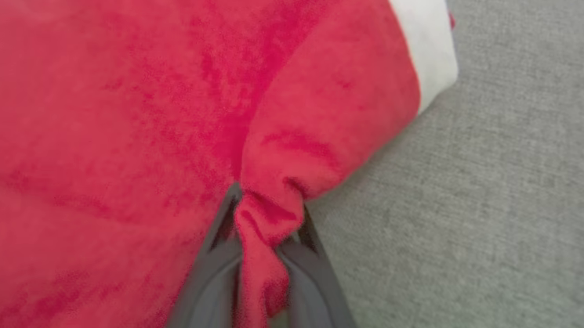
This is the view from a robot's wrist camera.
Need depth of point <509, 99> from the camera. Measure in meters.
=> Roughly 0.119 m from the viewpoint.
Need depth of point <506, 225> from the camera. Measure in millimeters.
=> Estimated at 89 mm.
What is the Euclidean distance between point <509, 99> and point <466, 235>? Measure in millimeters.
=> I get 54 mm.
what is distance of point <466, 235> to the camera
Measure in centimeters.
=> It's roughly 8.8 cm from the lens.
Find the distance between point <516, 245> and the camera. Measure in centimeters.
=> Point <516, 245> sits about 8.5 cm away.
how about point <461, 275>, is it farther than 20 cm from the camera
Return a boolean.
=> False
